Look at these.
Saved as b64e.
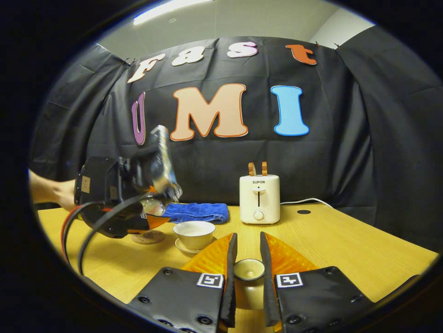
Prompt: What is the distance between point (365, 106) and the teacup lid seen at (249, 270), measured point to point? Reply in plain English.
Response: Around 93.1 centimeters.

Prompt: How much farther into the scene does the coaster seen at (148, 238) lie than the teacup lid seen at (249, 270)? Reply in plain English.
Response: 22.7 centimeters.

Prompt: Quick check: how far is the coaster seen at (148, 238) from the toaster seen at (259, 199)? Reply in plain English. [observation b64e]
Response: Best guess: 34.5 centimeters.

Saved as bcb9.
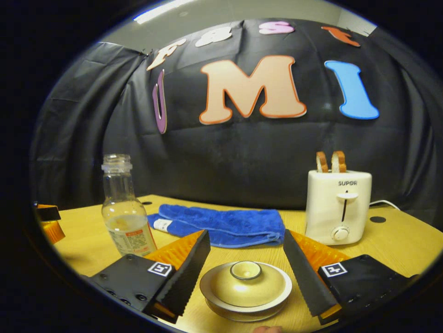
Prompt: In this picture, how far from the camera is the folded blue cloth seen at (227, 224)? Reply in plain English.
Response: Close to 34.4 centimeters.

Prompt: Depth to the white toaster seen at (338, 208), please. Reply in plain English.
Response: 18.9 centimeters or so.

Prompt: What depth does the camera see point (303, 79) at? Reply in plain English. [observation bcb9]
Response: Estimated at 38.1 centimeters.

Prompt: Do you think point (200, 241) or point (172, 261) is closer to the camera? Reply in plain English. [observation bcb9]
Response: It looks like point (172, 261) is nearer.

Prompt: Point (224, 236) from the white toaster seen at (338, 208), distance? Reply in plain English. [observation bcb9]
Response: That's roughly 24.6 centimeters.

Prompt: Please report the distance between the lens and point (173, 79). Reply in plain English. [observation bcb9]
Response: Roughly 62.3 centimeters from the viewpoint.

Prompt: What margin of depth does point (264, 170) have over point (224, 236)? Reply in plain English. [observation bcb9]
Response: Approximately 19.4 centimeters.

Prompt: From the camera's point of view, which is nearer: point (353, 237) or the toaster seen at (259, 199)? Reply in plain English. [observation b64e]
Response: Point (353, 237), by the look of it.

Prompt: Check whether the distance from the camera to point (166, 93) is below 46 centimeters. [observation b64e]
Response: no

